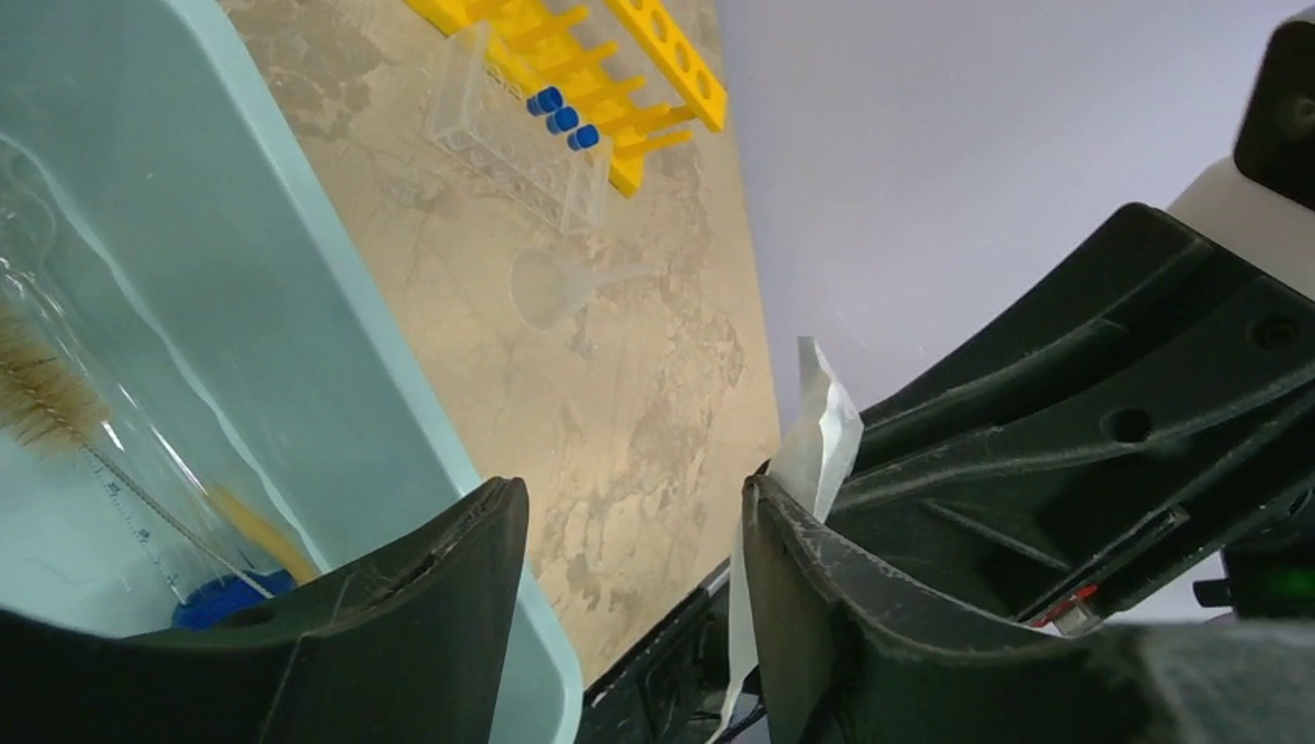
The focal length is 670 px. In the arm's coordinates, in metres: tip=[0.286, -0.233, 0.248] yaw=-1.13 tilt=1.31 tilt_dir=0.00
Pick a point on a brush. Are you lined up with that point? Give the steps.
Brush: pixel (51, 406)
Where the gripper would land, going straight down: (632, 490)
Error right in the picture ≈ -0.049 m
Error up in the picture ≈ 0.030 m
Picture right, in the arm's axes = (cos(yaw), sin(yaw)) = (cos(-1.13), sin(-1.13)) = (0.427, -0.904)
Picture up, in the arm's axes = (-sin(yaw), cos(yaw)) = (0.904, 0.427)
Move = error right × picture right + error up × picture up = -0.049 × (0.427, -0.904) + 0.030 × (0.904, 0.427) = (0.006, 0.057) m
Goal = tip + move = (0.286, -0.233) + (0.006, 0.057) = (0.292, -0.176) m
Distance to move = √(0.006² + 0.057²) = 0.057 m
Lined up (within 0.02 m)? 0.057 ≥ 0.02, so no
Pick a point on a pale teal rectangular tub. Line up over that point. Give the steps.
Pale teal rectangular tub: pixel (138, 109)
Where the gripper would land, going straight down: (632, 490)
Error right in the picture ≈ -0.065 m
Error up in the picture ≈ 0.103 m
Picture right, in the arm's axes = (cos(yaw), sin(yaw)) = (cos(-1.13), sin(-1.13)) = (0.427, -0.904)
Picture up, in the arm's axes = (-sin(yaw), cos(yaw)) = (0.904, 0.427)
Move = error right × picture right + error up × picture up = -0.065 × (0.427, -0.904) + 0.103 × (0.904, 0.427) = (0.065, 0.103) m
Goal = tip + move = (0.286, -0.233) + (0.065, 0.103) = (0.351, -0.130) m
Distance to move = √(0.065² + 0.103²) = 0.122 m
Lined up to begin with (within 0.02 m)? 0.122 ≥ 0.02, so no
